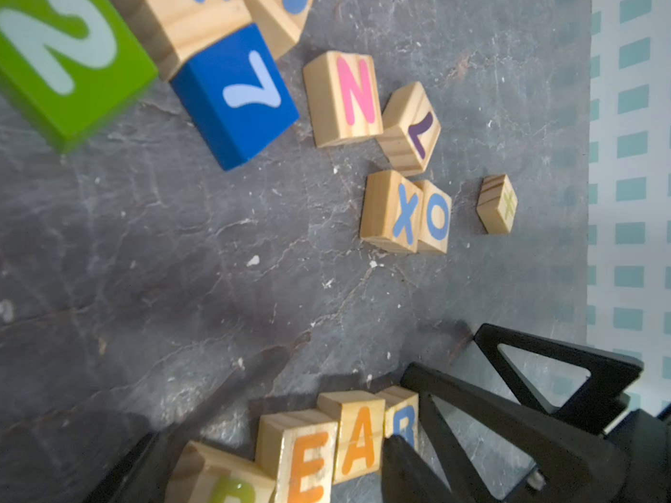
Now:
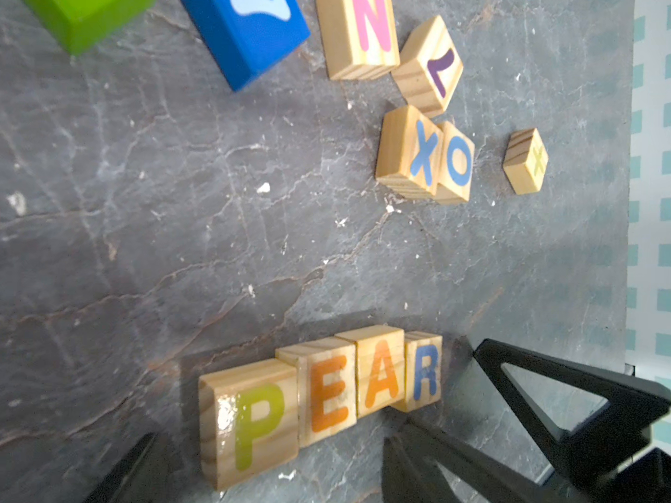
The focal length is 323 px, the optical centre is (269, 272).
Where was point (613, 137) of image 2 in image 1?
[574, 169]
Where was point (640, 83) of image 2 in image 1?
[596, 116]
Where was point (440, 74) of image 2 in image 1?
[420, 137]
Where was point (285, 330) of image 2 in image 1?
[274, 397]
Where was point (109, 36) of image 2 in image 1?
[100, 131]
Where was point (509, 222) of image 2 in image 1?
[483, 261]
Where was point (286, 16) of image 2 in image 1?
[276, 103]
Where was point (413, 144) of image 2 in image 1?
[395, 207]
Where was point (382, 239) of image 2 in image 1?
[366, 294]
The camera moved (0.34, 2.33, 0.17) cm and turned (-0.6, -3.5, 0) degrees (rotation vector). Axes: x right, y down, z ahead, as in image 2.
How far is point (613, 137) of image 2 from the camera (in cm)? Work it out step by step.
Same point in image 1: (574, 169)
Lens distortion: small, but non-square pixels can throw off triangulation
Depth ≈ 38.9 cm
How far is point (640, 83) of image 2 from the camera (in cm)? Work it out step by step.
Same point in image 1: (596, 116)
Lens distortion: small, but non-square pixels can throw off triangulation
Depth ≈ 46.8 cm
